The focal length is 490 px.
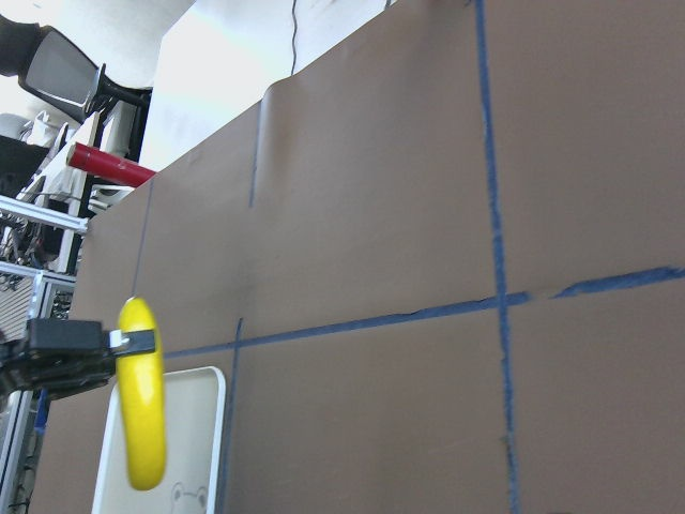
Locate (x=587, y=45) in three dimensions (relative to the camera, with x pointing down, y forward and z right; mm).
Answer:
(-174, 410, 202)

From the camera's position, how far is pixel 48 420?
96.6 centimetres

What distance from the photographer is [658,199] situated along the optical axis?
0.34 meters

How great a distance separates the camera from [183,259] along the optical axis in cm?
77.8

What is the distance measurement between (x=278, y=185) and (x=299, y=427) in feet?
1.01

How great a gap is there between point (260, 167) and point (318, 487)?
0.42 m

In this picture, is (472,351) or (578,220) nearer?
(578,220)

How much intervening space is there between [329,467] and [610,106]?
0.40 metres

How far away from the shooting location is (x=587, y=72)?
40.3 cm

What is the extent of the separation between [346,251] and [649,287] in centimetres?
28.9

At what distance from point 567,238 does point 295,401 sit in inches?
12.40

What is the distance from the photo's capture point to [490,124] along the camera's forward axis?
0.45m

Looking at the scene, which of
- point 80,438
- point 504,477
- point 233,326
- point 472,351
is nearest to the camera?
point 504,477

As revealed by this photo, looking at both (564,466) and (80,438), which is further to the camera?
(80,438)

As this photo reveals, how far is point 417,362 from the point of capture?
43.7 centimetres

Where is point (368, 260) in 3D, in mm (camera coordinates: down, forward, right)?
(6, 510, 26)

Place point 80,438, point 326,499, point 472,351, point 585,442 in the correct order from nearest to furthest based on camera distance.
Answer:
1. point 585,442
2. point 472,351
3. point 326,499
4. point 80,438

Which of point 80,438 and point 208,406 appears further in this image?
point 80,438

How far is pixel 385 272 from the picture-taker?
490mm

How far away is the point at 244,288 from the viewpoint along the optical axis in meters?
0.64

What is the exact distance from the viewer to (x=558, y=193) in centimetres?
39.2

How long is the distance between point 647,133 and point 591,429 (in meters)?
0.21

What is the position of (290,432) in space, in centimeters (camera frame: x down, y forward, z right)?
(18.5, 51.9, -5.6)
